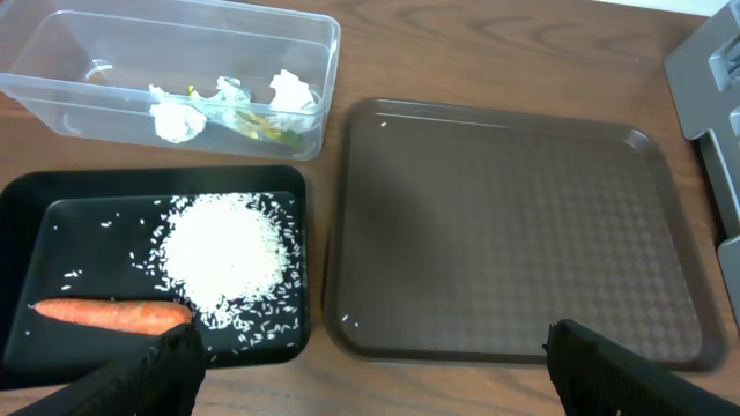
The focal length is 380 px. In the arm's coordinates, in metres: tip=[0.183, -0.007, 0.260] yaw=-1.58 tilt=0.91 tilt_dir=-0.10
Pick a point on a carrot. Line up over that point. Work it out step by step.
Carrot: pixel (150, 318)
Spot straight below the gripper: (333, 375)
Error right in the picture ≈ -0.158 m
Error up in the picture ≈ 0.042 m
Picture right, in the arm's axes = (cos(yaw), sin(yaw)) = (cos(-1.58), sin(-1.58)) = (-0.009, -1.000)
Picture up, in the arm's axes = (-sin(yaw), cos(yaw)) = (1.000, -0.009)
Move = error right × picture right + error up × picture up = -0.158 × (-0.009, -1.000) + 0.042 × (1.000, -0.009) = (0.043, 0.158) m
Goal = tip + move = (0.183, -0.007) + (0.043, 0.158) = (0.226, 0.151) m
Length of the move = √(0.043² + 0.158²) = 0.164 m
Lined up to begin with (within 0.02 m)? 0.164 ≥ 0.02, so no
